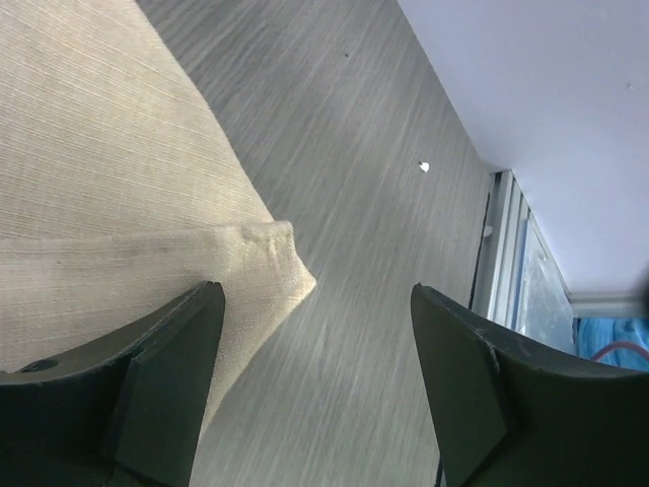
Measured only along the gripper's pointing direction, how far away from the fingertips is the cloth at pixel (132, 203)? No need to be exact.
2 centimetres
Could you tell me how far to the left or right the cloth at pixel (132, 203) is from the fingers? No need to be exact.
Left by 6 centimetres
